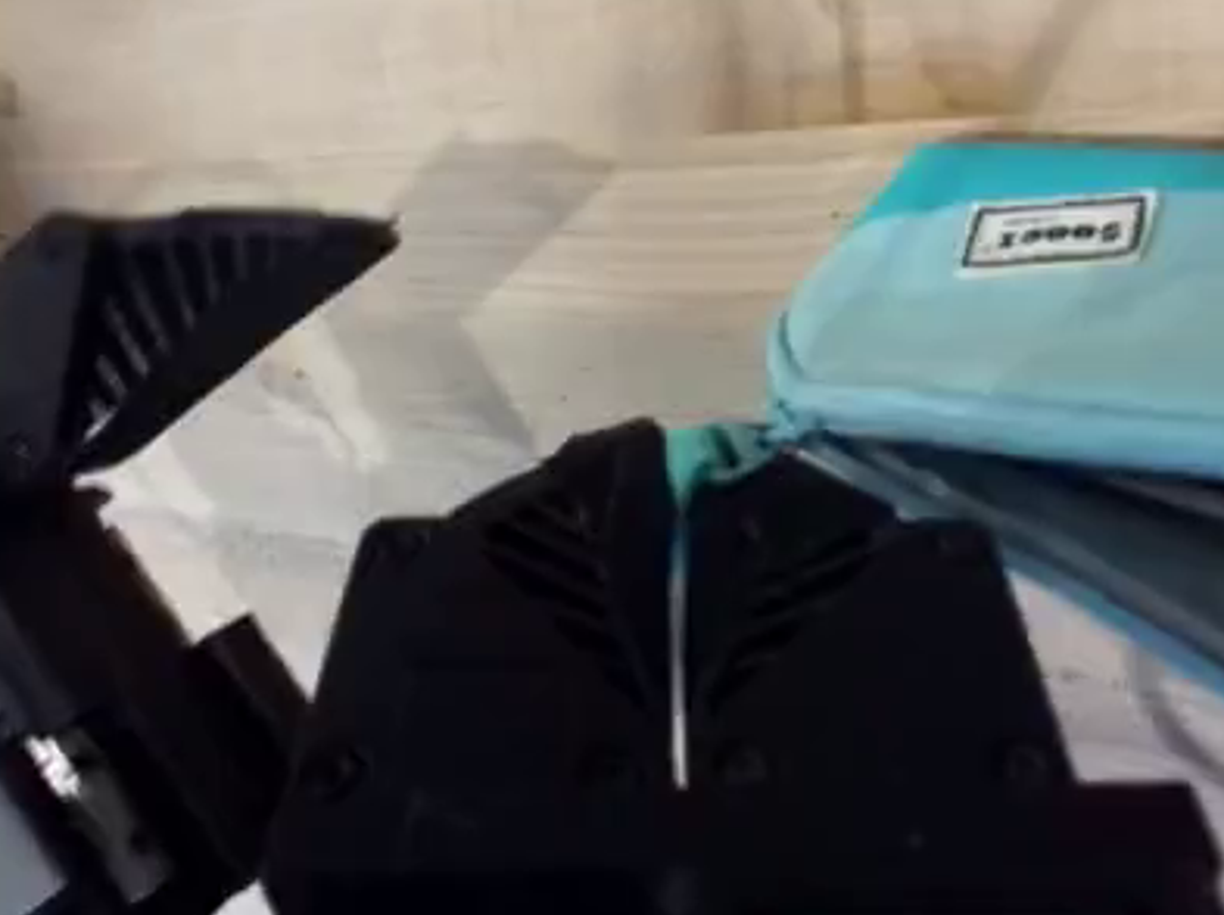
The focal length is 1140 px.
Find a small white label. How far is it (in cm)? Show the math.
Pixel: (1066, 231)
Edges: (968, 238), (1148, 225)
Size in the image = √((1148 − 968)² + (238 − 225)²) = 180 px
True size ≈ 3.4 cm
Distance from the camera = focal length × true size / size in the image = 1140 × 3.4 / 180 = 21.5 cm
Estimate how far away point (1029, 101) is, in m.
0.26
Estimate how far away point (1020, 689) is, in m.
0.12
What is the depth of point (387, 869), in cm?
9.6
